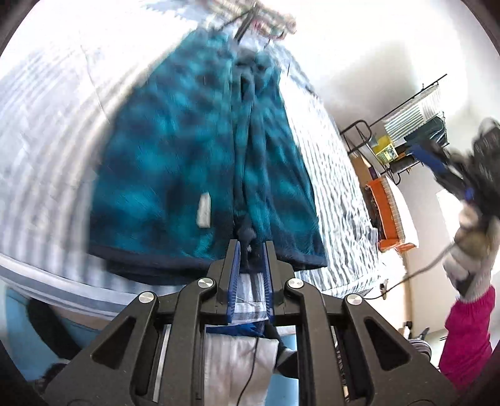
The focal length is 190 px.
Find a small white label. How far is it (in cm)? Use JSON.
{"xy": [204, 208], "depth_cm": 17.9}
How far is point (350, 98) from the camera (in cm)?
201.4
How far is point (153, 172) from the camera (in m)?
0.162
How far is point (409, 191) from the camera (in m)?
2.571
